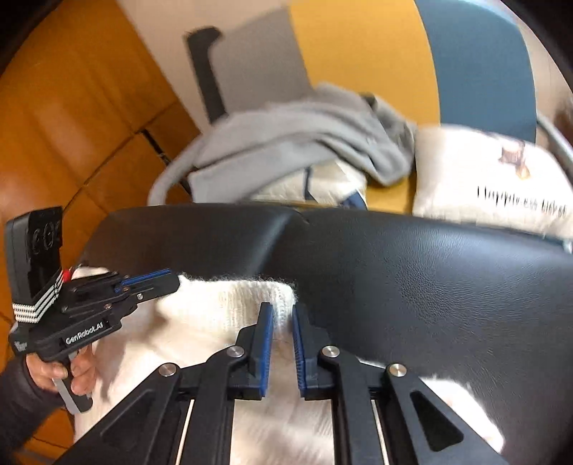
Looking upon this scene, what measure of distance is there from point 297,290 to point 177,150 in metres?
1.253

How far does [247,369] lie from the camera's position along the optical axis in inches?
2.84

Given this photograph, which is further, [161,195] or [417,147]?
[161,195]

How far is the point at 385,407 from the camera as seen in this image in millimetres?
56

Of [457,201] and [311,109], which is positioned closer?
[457,201]

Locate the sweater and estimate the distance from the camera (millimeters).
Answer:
[222, 308], 164 millimeters

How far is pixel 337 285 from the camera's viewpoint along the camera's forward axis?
193 mm

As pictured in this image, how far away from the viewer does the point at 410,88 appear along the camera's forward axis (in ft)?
1.345

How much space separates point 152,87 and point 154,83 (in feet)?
0.092

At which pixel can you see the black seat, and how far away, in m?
(430, 272), 0.164 m

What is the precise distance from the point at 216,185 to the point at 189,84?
0.983m

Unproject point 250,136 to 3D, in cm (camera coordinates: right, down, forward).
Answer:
(-8.6, -31.3, 54.8)

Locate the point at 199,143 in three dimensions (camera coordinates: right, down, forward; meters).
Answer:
(-0.294, -0.381, 0.686)

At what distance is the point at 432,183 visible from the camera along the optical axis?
35.2 cm

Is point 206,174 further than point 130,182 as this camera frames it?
No

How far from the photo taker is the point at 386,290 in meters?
0.172

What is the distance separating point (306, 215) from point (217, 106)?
876mm

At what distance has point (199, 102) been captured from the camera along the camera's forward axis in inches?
42.14

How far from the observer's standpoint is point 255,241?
262mm
